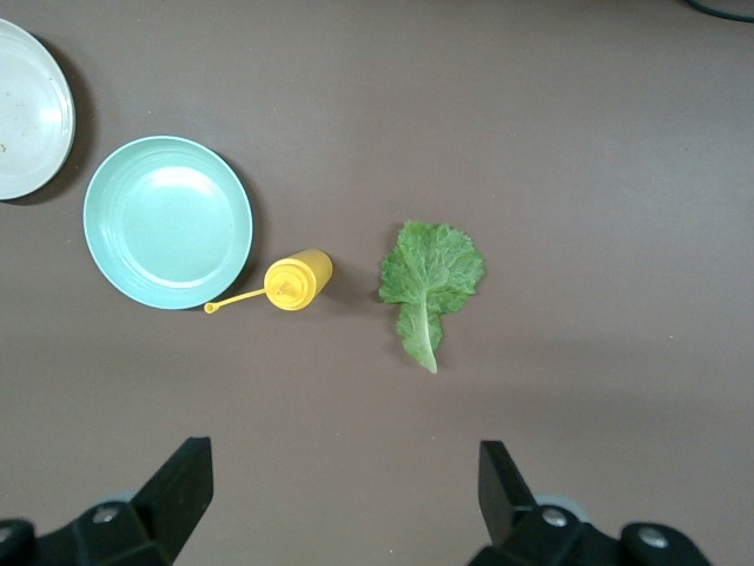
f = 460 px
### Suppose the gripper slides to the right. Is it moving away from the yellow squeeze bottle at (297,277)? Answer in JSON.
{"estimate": true}

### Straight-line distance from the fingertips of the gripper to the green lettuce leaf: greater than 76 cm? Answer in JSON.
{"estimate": false}

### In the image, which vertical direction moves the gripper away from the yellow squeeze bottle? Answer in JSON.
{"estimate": "down"}

